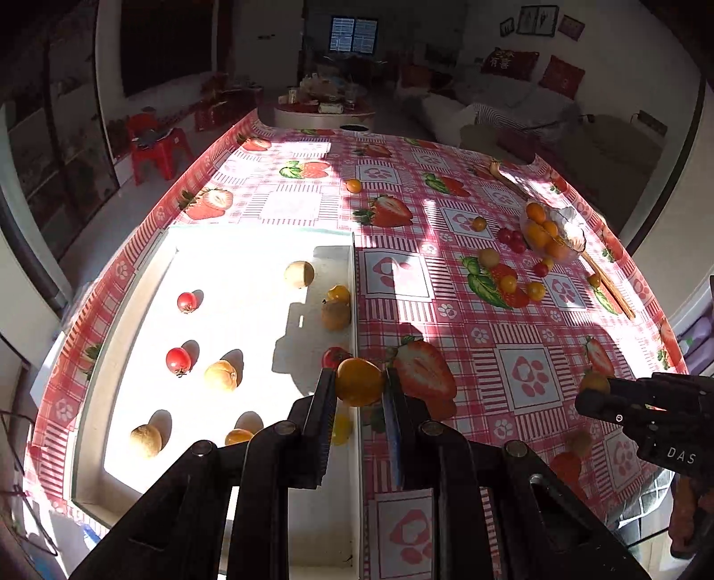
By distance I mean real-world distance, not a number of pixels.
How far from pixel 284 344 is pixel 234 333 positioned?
46 millimetres

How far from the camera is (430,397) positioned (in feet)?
0.672

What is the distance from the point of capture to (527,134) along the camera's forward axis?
3.265 ft

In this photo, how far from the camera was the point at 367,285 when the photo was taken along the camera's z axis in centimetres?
27.2

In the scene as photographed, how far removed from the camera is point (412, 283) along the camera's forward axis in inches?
11.06

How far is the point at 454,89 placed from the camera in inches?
97.19

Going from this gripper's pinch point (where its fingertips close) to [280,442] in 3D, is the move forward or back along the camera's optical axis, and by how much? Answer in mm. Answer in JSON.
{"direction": "back", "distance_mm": 64}

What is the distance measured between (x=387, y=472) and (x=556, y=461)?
0.159 m

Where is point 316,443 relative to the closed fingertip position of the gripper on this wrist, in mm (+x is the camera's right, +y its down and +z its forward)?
(-12, 5, -60)

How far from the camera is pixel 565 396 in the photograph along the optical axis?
21.2 centimetres

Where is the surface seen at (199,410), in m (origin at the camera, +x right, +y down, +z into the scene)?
(-0.119, 0.078, 0.169)

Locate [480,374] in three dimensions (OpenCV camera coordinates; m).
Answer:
(0.107, 0.062, 0.223)

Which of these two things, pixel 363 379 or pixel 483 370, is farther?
pixel 483 370

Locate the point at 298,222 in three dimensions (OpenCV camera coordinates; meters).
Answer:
(-0.075, -0.102, 0.324)

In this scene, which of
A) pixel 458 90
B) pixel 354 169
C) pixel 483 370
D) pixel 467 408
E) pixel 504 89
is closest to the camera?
pixel 467 408

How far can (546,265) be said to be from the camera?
1.026ft

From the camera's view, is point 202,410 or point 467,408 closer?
point 202,410

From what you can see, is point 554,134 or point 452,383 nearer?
point 452,383

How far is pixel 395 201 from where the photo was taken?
1.253 ft

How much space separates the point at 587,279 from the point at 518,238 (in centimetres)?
15.9

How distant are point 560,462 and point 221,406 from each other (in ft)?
0.956

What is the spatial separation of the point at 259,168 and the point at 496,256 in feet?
1.322

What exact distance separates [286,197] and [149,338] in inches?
10.24

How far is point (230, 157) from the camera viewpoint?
1.335 ft

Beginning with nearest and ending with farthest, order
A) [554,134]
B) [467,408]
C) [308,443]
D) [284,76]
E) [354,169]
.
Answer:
[308,443] < [467,408] < [354,169] < [554,134] < [284,76]

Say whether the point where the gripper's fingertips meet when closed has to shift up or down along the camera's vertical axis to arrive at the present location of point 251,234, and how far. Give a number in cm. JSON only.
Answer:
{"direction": "up", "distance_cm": 10.7}

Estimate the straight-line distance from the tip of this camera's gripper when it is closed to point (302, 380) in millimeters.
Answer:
83
